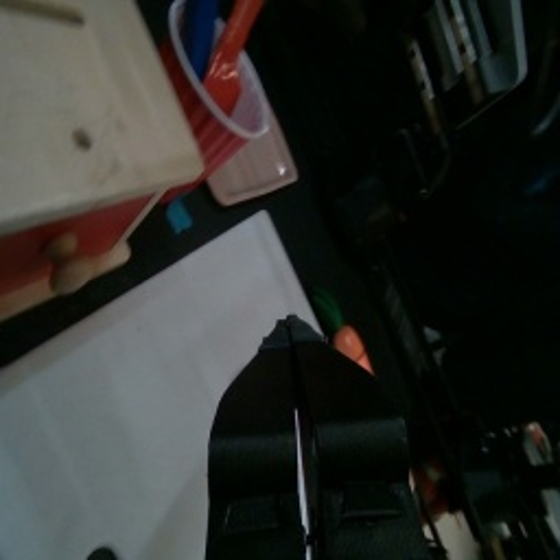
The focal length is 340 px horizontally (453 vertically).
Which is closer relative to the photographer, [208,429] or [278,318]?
[208,429]

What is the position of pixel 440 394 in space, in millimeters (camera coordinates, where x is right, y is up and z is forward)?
(352, -184, 757)

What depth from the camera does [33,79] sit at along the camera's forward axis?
14.6 centimetres

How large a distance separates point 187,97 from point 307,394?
0.205 m

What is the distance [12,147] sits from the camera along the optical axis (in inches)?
5.13

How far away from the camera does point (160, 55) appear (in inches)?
9.65

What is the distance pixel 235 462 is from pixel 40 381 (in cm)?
18.8

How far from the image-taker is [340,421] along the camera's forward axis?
3.08 inches

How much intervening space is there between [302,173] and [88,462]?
1.543 feet

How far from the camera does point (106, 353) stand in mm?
237

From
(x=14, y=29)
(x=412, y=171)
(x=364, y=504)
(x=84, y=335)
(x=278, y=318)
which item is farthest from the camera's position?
(x=412, y=171)

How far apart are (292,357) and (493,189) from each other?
73.7 cm

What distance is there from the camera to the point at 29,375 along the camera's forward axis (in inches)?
7.79

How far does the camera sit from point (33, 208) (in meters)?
0.129

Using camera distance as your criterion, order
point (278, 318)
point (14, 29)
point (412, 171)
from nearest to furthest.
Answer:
point (14, 29) < point (278, 318) < point (412, 171)

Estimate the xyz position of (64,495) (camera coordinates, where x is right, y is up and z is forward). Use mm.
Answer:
(-124, -90, 192)

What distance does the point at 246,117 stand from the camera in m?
0.309

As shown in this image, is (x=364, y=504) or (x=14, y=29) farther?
(x=14, y=29)

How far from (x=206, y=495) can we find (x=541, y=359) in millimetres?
828

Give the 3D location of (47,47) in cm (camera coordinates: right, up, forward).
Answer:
(-10.9, 8.2, 15.6)

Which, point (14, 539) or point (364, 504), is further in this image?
point (14, 539)

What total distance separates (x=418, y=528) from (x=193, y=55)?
0.892 feet

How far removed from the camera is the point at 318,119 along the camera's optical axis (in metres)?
0.737
